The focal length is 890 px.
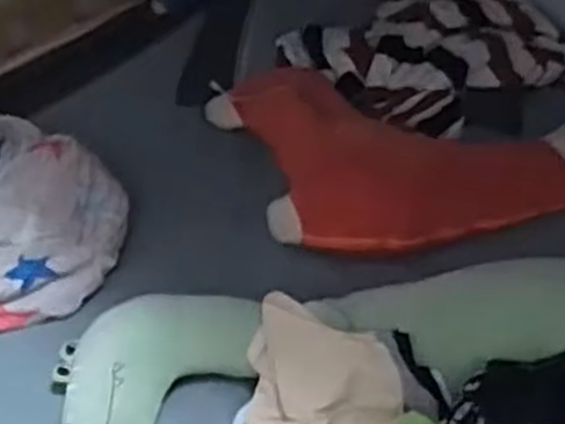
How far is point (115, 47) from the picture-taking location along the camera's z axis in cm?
185.2

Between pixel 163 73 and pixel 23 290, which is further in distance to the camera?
pixel 163 73

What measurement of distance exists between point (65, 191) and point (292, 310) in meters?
0.47

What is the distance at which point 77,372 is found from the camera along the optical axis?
1.22 meters

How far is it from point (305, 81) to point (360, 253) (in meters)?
0.42

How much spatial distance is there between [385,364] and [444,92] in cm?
72.6

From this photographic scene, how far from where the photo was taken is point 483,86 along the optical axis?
173.5cm

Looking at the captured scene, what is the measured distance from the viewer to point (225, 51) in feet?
5.96

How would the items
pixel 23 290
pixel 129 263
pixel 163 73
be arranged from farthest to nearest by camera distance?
pixel 163 73 > pixel 129 263 > pixel 23 290

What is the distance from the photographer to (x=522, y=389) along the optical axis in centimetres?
111.1

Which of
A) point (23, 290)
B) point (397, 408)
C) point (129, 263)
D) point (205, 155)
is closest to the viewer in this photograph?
point (397, 408)

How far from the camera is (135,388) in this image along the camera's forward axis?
3.940 feet

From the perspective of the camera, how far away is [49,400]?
1361mm

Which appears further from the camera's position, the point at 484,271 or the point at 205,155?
the point at 205,155

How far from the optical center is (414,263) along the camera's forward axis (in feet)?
4.85

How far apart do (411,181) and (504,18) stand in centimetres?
54.1

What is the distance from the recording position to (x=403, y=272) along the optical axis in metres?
1.46

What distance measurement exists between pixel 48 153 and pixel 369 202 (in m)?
0.53

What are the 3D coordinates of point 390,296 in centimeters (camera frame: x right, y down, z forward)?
(15.1, 11.8, 123.2)

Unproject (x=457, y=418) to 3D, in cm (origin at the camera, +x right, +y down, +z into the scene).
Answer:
(22.5, 26.6, 113.0)

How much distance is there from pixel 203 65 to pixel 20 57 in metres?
0.36

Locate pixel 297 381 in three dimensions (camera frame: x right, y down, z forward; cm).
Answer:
(2.0, 22.5, 117.7)
